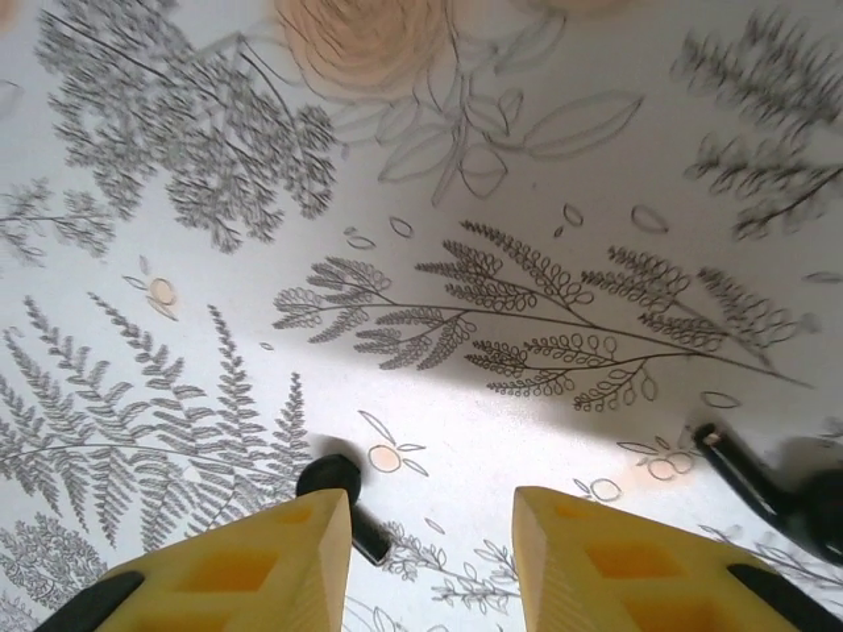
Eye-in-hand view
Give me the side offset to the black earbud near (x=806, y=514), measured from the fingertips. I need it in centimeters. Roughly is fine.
7 cm to the right, roughly.
